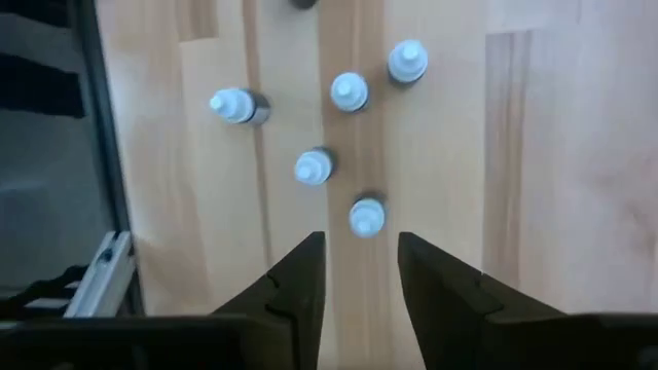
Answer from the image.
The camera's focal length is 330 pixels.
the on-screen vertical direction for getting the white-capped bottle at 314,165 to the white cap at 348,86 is up
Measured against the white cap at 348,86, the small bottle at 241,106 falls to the left in the image.
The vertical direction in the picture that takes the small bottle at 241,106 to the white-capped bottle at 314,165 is down.
